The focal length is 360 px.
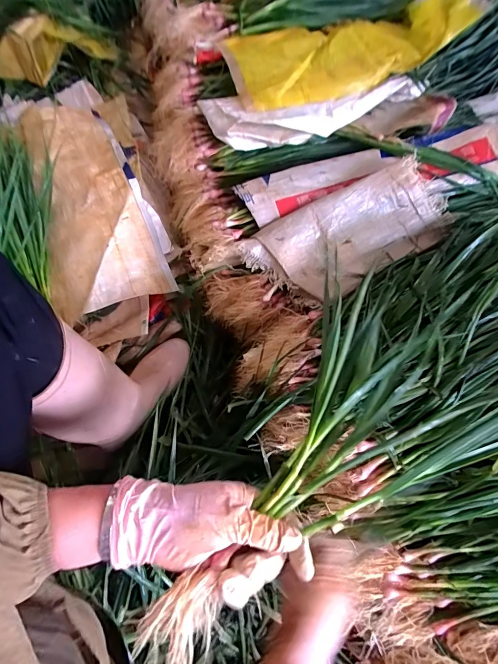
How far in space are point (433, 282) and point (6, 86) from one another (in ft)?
4.00

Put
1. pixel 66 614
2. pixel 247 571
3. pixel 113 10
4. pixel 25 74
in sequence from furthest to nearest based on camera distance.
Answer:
pixel 113 10, pixel 25 74, pixel 66 614, pixel 247 571

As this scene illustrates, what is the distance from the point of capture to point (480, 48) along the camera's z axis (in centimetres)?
87.2

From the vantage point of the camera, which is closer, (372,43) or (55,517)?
(55,517)

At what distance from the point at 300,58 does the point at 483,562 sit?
0.90 metres

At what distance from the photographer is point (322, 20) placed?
2.629 ft

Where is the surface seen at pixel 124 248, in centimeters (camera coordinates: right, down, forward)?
(-24.8, -16.7, 71.2)

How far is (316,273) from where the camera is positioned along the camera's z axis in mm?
610

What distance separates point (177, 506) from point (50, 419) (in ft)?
0.76

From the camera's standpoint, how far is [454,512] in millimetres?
461

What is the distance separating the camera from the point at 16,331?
0.33 meters

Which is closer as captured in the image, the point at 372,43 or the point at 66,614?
the point at 66,614

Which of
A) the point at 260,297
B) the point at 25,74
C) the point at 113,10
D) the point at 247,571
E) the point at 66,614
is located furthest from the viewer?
the point at 113,10

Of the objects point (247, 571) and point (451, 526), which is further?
point (451, 526)

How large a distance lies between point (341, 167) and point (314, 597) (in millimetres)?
648

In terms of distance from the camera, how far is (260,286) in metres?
0.62

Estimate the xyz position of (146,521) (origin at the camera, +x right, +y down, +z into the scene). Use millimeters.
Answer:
(-84, 153, 299)

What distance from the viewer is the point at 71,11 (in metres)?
0.99

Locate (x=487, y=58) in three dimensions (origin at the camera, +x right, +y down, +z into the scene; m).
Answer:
(0.589, -0.677, 0.882)

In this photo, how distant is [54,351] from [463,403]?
1.605 feet

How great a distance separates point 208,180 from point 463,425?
0.64m

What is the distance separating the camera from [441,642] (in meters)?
0.46

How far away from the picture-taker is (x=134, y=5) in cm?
105.6
